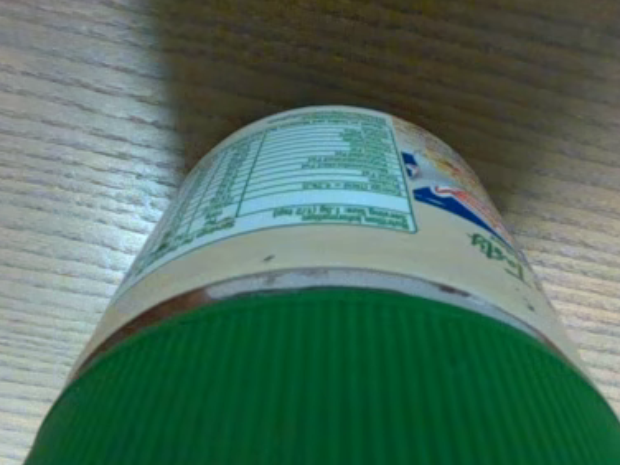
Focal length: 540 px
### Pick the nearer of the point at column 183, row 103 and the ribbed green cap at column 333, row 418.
the ribbed green cap at column 333, row 418

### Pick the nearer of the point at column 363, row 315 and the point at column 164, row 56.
the point at column 363, row 315

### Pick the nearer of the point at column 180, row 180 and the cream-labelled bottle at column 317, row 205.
the cream-labelled bottle at column 317, row 205

